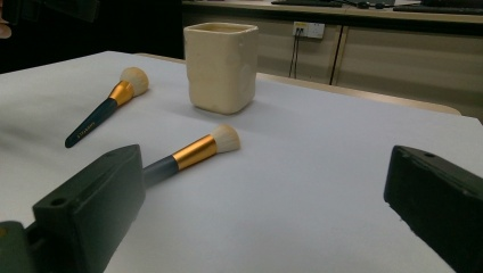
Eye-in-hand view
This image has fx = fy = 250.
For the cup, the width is four inches.
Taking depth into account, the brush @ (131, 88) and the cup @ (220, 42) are seven inches apart.
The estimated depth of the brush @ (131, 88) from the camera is fifteen inches.
